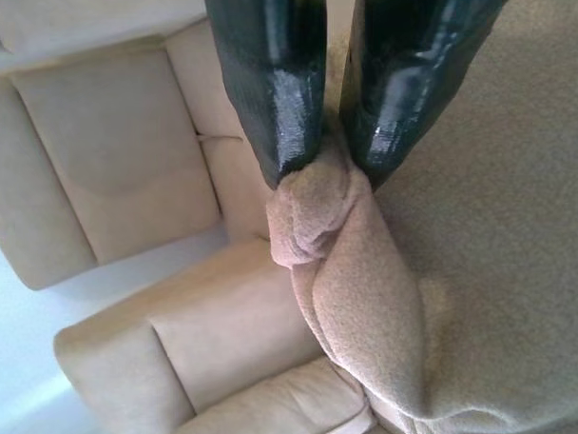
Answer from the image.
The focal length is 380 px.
- Of the two, point (489, 432) and point (423, 119), which is closest to the camera?
- Point (423, 119)
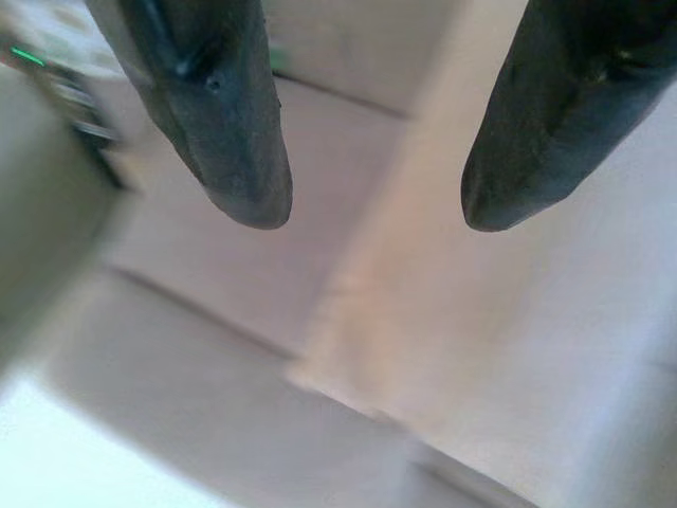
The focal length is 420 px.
- Of the two, point (97, 58) and point (224, 147), which is closest to the camera?
- Point (224, 147)
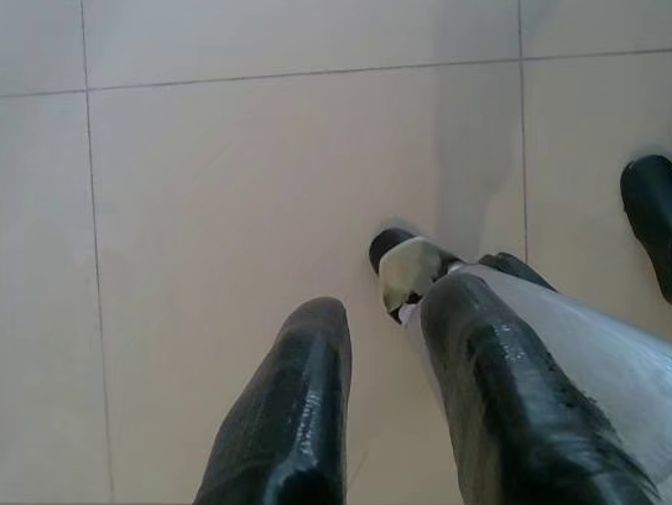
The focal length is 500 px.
- Of the two, point (302, 113) and point (479, 371), which is closest to the camera?
- Point (479, 371)
